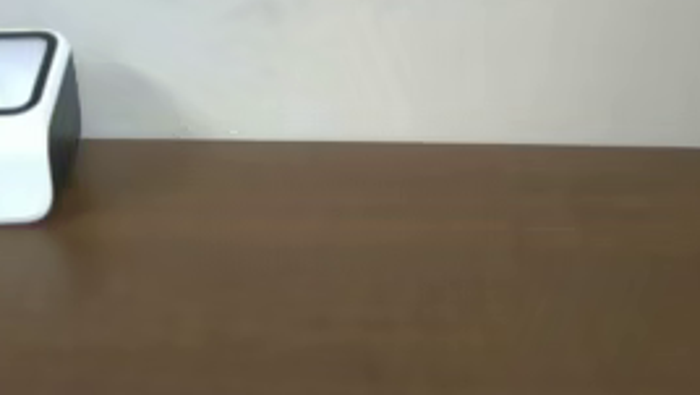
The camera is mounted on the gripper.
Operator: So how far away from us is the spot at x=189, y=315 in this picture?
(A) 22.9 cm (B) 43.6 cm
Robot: B
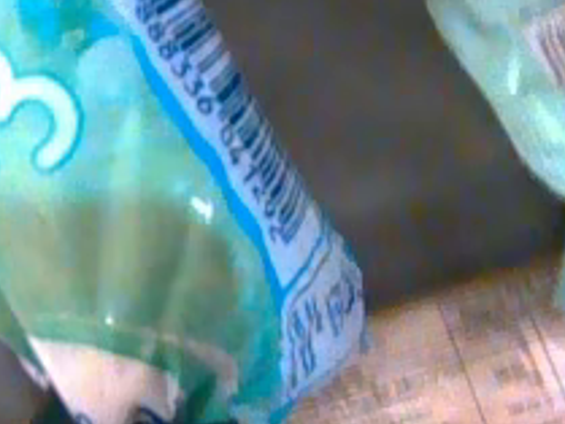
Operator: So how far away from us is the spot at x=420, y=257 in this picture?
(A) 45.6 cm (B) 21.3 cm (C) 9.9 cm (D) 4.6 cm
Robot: B
